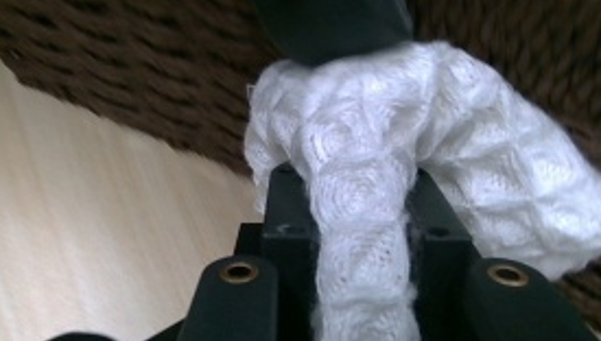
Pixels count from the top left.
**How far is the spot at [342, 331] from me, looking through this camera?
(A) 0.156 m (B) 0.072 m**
B

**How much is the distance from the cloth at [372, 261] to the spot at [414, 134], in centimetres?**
2.3 cm

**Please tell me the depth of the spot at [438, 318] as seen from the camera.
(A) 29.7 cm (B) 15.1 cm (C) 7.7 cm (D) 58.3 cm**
C

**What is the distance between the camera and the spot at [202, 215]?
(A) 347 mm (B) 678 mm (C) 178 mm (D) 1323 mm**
C

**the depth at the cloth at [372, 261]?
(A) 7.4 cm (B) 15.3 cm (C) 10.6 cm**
A

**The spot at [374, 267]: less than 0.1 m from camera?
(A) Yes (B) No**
A

